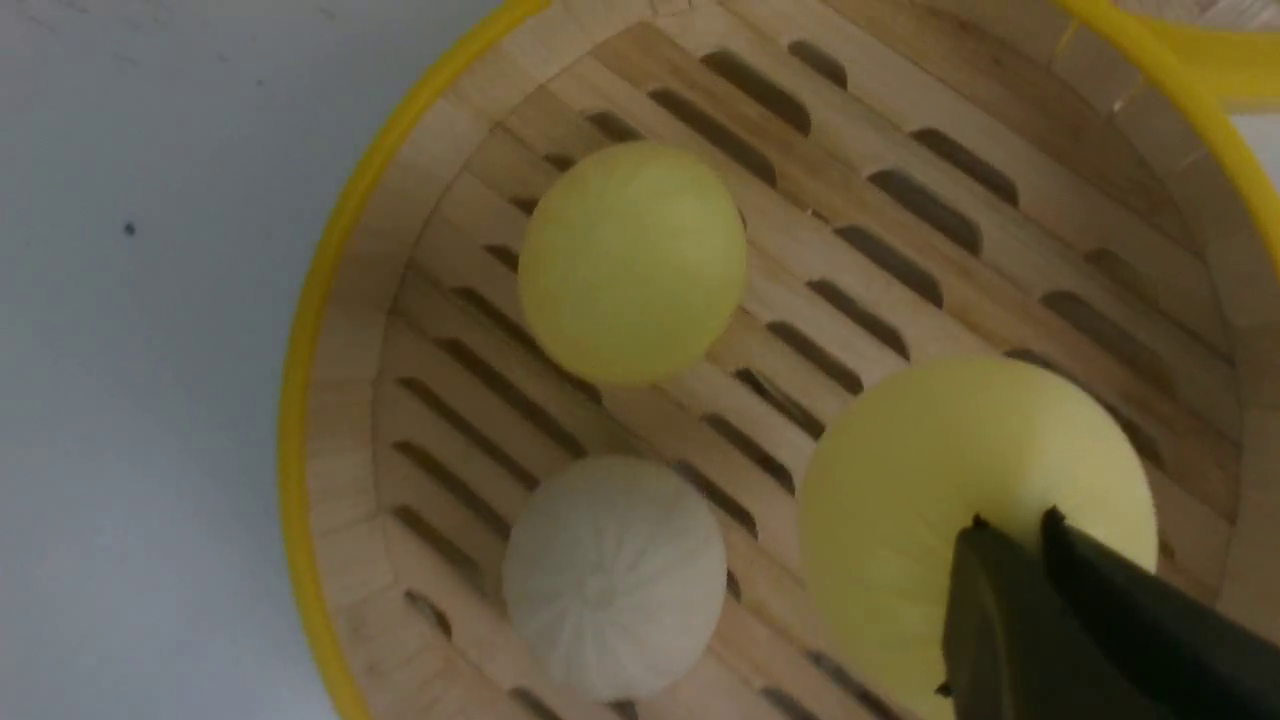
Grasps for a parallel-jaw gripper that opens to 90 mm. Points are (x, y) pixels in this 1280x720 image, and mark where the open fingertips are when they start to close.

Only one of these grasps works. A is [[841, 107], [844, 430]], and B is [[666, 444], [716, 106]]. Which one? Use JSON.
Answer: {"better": "B", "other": "misses"}

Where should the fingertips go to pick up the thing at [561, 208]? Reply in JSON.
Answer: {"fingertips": [[567, 411], [723, 128]]}

